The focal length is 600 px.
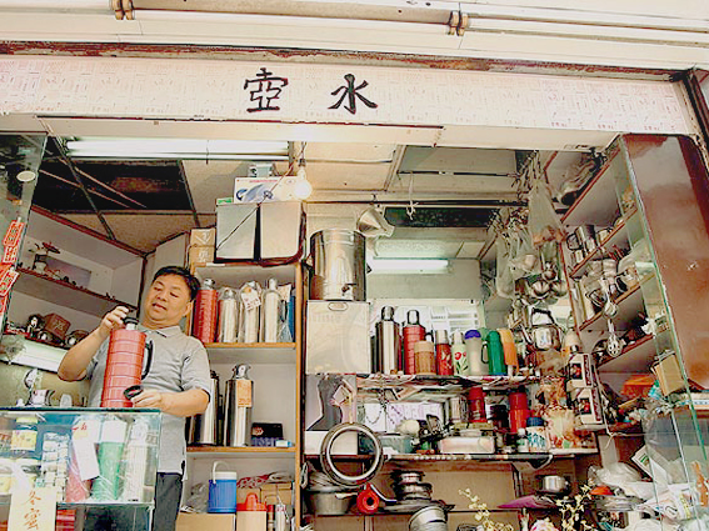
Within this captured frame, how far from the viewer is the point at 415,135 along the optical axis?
9.55ft

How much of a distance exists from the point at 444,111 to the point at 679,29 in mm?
1103

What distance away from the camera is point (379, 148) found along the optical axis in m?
4.23

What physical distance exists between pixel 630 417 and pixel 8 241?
3.35 m

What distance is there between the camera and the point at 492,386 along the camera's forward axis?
4364 millimetres

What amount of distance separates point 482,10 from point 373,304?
2822 mm

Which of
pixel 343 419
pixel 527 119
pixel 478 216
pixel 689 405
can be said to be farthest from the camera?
pixel 478 216

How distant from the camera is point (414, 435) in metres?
4.30

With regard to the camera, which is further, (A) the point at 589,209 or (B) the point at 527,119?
(A) the point at 589,209

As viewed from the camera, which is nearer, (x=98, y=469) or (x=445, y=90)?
(x=98, y=469)

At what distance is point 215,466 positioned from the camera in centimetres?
344

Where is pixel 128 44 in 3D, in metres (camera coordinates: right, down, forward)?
(-1.08, -1.05, 2.83)

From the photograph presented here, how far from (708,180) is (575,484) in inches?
85.4

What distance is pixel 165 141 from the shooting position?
4064 mm

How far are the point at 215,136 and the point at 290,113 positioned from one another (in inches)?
15.4

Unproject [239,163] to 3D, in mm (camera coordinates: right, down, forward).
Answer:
(-828, -737, 4313)

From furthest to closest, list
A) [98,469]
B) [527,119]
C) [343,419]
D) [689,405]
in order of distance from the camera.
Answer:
1. [343,419]
2. [527,119]
3. [689,405]
4. [98,469]

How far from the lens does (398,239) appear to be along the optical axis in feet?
17.5

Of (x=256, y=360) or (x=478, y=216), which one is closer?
(x=256, y=360)

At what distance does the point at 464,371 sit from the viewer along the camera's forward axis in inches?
169

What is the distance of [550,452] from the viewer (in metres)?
3.79

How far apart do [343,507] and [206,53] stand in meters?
2.75

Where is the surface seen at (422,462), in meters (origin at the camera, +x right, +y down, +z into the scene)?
(0.47, 1.37, 4.21)
